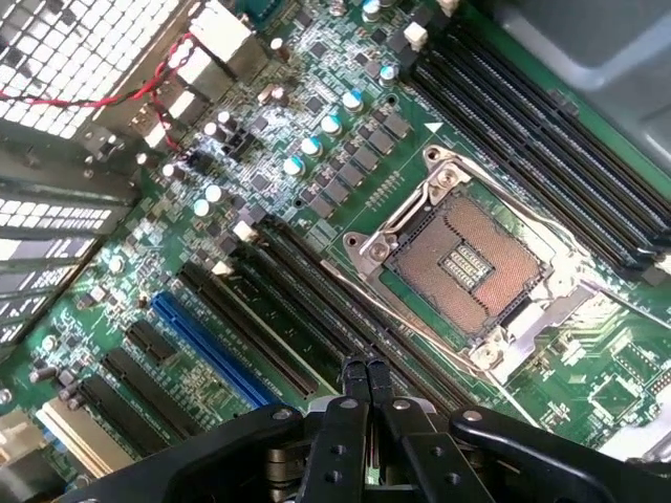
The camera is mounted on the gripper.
- camera to the surface at 516,282 distance pls
Answer in a sentence.
- I'd estimate 190 mm.
- How much further away from here is the surface at 283,91 than the surface at 639,17? Answer in a sentence.
- I'd say 54 mm.
- Give the depth of the surface at 180,197 relative to the camera. Answer in a sentence.
- The depth is 210 mm.
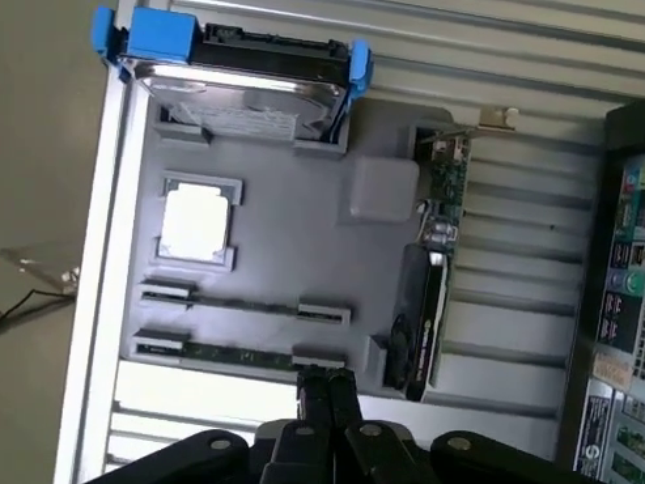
- camera to the surface at 369,35 distance pls
Answer in a sentence.
- I'd estimate 376 mm.
- Give the depth of the surface at 155,186 relative to the camera. Answer in a sentence.
- The depth is 358 mm.
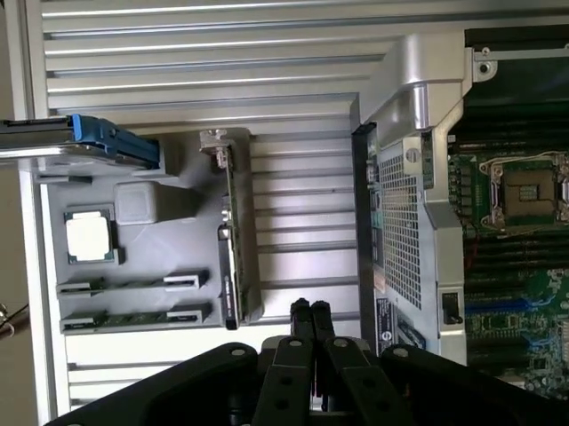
- camera to the surface at 186,200 distance pls
Answer in a sentence.
- I'd estimate 331 mm.
- Give the depth of the surface at 75,49 relative to the camera. Answer in a sentence.
- The depth is 372 mm.
